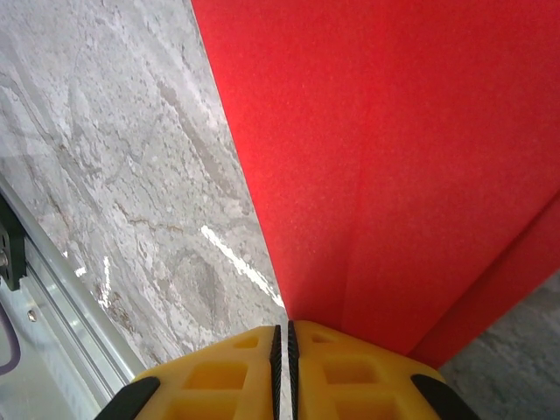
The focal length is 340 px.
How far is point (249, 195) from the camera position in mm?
95

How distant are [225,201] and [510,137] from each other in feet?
0.24

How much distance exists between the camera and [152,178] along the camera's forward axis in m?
0.12

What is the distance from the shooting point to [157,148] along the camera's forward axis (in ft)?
0.39

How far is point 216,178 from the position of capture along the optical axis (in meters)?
0.10

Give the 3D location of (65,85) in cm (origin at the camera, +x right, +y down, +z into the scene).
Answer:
(-9.7, -5.6, 15.2)

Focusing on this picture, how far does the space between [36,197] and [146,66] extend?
0.15 metres

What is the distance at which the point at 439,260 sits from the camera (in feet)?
0.21

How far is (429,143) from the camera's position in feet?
0.20

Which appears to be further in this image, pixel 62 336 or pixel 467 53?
pixel 62 336

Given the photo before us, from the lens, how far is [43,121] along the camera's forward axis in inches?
6.99

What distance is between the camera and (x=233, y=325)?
0.11 meters

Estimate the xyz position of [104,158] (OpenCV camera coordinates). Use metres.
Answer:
(-0.075, -0.022, 0.144)

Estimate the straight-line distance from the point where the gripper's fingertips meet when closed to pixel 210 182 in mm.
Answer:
51

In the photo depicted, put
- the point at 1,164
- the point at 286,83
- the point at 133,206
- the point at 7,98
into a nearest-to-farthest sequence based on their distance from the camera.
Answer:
the point at 286,83
the point at 133,206
the point at 7,98
the point at 1,164

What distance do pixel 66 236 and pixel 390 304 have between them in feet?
0.63

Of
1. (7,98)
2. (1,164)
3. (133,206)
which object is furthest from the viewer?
(1,164)

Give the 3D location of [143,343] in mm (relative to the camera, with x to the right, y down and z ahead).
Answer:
(-66, 64, 162)

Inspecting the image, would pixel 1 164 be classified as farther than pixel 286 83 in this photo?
Yes

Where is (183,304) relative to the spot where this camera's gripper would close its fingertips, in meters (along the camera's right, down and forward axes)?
(-0.038, 0.001, 0.037)

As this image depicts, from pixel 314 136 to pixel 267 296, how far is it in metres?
0.05

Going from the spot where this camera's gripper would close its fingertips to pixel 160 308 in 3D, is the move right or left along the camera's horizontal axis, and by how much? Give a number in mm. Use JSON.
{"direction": "left", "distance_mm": 52}

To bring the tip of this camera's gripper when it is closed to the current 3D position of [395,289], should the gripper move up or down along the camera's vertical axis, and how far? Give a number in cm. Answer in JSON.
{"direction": "up", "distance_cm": 1.9}

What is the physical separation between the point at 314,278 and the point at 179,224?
5.8cm

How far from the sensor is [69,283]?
0.21m

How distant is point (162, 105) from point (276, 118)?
0.05 metres

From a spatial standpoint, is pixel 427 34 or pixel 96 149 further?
pixel 96 149
